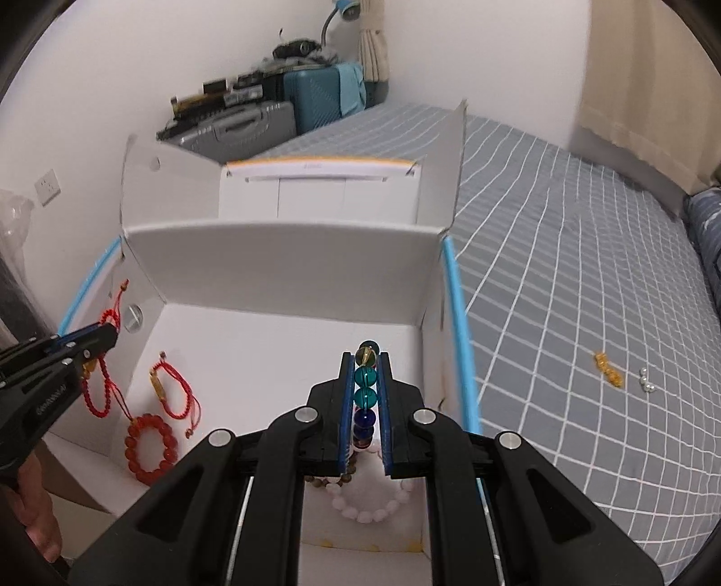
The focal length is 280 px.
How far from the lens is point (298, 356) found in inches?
10.22

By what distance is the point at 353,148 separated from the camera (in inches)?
28.06

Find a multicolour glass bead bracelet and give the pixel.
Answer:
(365,388)

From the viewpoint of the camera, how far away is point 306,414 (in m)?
0.07

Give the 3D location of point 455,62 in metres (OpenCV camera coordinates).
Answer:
(0.351, -0.928, 0.790)

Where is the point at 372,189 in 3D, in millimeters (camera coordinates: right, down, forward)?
(7, -161, 410)

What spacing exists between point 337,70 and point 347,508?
1.21m

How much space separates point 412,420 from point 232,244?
214 millimetres

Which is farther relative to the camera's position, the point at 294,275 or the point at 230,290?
the point at 230,290

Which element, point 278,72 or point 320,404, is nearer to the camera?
point 320,404

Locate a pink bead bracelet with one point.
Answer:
(374, 510)

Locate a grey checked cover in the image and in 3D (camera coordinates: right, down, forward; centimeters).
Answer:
[586, 271], at (38.7, -3.9, 37.9)

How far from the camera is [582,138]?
69.1 centimetres

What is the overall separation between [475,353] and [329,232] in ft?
0.61

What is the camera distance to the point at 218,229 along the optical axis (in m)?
0.21

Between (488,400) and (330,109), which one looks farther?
(330,109)

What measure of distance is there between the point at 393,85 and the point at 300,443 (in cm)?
136.9

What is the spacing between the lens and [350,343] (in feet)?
0.89

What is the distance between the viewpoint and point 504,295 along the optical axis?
12.84 inches

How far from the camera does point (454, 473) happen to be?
0.167 ft

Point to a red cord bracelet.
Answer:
(174, 397)

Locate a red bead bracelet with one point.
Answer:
[151,444]
